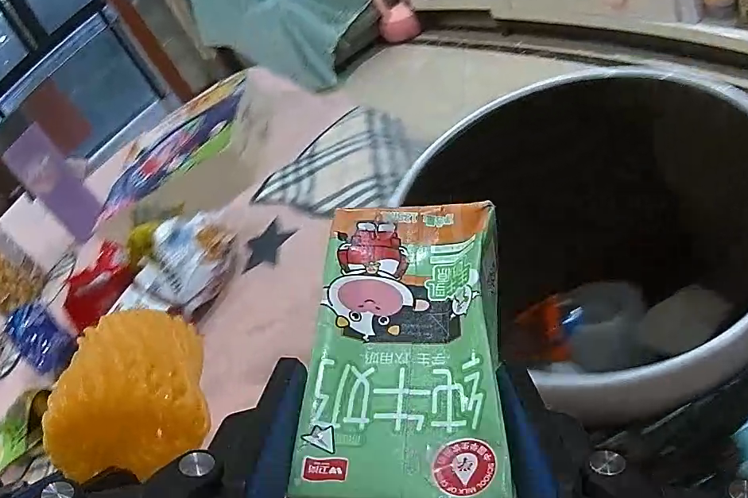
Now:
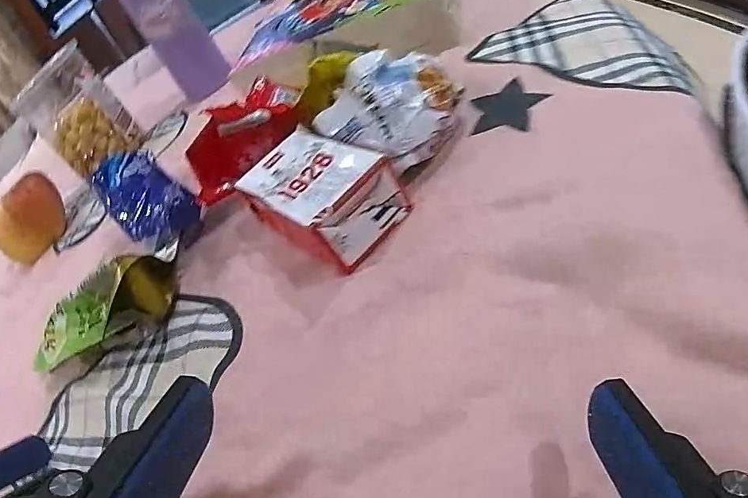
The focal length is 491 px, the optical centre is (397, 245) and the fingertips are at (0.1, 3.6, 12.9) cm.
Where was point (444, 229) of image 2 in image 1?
[216, 355]
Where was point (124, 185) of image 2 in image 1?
[25, 335]
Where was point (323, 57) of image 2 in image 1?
[138, 228]
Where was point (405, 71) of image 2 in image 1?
[189, 234]
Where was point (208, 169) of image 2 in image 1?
[79, 319]
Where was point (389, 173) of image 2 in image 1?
[181, 316]
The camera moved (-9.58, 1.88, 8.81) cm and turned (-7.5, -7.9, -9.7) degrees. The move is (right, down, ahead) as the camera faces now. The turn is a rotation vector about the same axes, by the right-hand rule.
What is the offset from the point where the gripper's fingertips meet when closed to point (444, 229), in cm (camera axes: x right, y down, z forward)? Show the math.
Same point in image 1: (216, 355)
Lens distortion: too large to triangulate
Depth ≈ 20.5 cm
Right of the camera = (x - centre x) · depth / focal length = (444 - 397) · 20.5 / 491 = 2.0 cm
Down from the camera = (y - centre y) · depth / focal length = (229 - 245) · 20.5 / 491 = -0.7 cm
Offset = (right, down, depth) - fingertips = (2.0, -0.7, 20.5) - (0.1, 3.6, 12.9) = (1.9, -4.3, 7.6) cm
Between the fingers? no
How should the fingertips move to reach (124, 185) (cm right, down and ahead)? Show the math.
Same point in image 1: (25, 335)
Lens distortion: too large to triangulate
Depth ≈ 28.0 cm
Right of the camera ≈ -17.6 cm
Down from the camera ≈ -3.9 cm
Offset = (right, down, depth) - fingertips = (-17.6, -3.9, 28.0) - (0.1, 3.6, 12.9) = (-17.7, -7.5, 15.1) cm
Between the fingers? no
